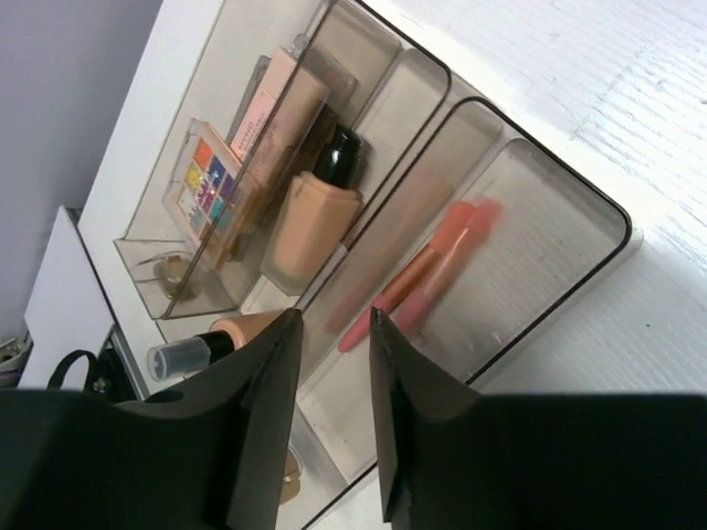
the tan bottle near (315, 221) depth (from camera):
24.3 cm
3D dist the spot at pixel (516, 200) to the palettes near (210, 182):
18.2 cm
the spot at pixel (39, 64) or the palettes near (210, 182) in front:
the palettes near (210, 182)
